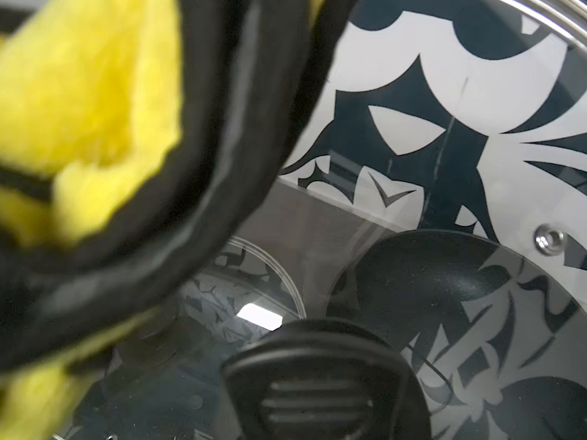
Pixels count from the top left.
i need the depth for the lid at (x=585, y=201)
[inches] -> 16.6 inches
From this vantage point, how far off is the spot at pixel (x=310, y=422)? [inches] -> 3.1 inches
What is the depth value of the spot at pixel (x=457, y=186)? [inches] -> 20.2 inches
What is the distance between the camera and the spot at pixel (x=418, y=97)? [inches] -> 19.0 inches
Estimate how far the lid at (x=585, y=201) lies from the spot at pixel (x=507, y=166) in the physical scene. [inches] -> 4.0 inches
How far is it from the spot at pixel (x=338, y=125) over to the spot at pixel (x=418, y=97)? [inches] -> 5.5 inches
